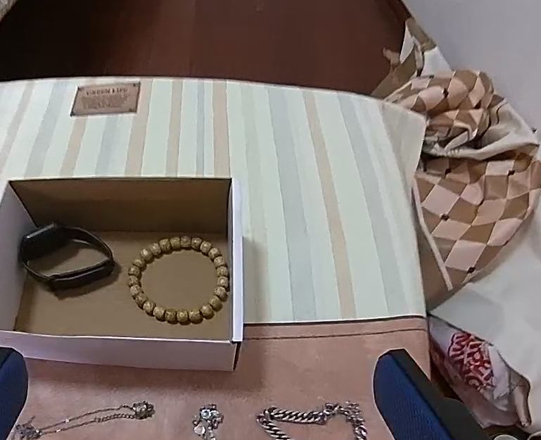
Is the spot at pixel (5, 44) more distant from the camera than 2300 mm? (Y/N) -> N
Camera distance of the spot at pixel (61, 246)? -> The camera sees the spot at pixel (61, 246) at a depth of 330 mm.
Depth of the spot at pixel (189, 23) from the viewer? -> In camera coordinates, the spot at pixel (189, 23) has a depth of 1309 mm.
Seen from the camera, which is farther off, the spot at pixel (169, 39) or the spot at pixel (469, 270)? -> Of the spot at pixel (169, 39) and the spot at pixel (469, 270), the more remote from the camera is the spot at pixel (169, 39).
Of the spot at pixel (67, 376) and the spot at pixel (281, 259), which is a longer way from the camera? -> In this photo, of the spot at pixel (67, 376) and the spot at pixel (281, 259), the more distant one is the spot at pixel (281, 259).
